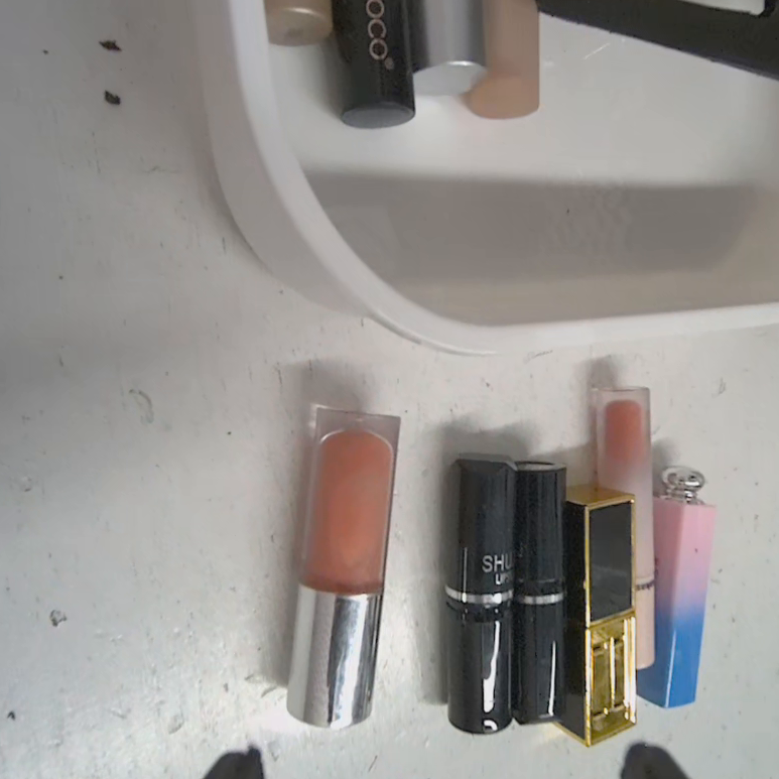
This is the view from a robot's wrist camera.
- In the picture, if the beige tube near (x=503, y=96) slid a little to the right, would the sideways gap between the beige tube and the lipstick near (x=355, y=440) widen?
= yes
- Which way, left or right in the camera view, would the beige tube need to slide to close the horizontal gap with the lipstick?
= left
